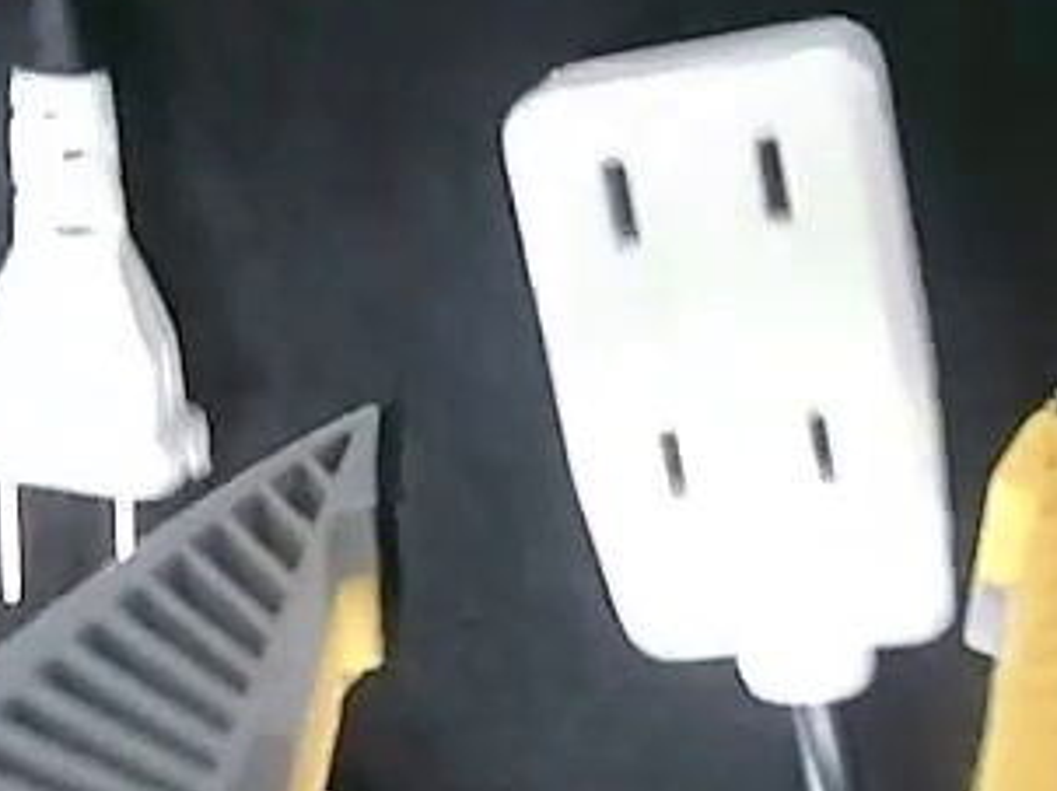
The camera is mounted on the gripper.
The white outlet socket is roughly 32 mm across.
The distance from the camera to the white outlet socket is 133 mm.
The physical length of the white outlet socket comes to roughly 59 mm.
